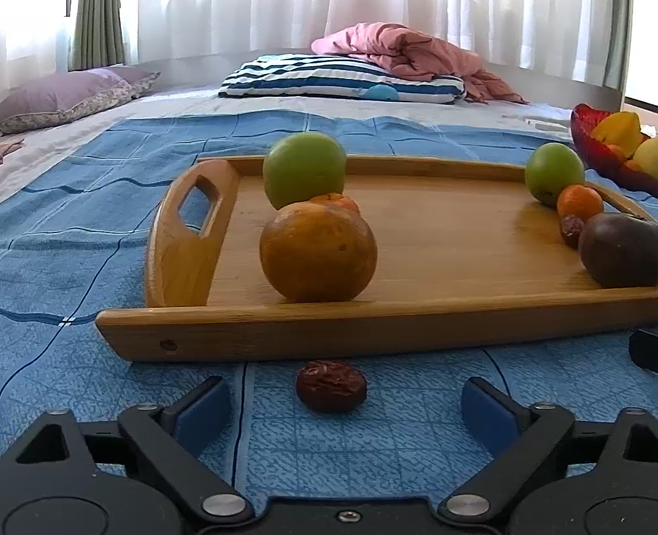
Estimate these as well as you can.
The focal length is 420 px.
For point (246,296) versus point (369,364), the deeper object is point (246,296).
The camera is separated from point (540,27) by 141.4 centimetres.
From where the picture was taken, point (446,349) is about 17.7 centimetres away.
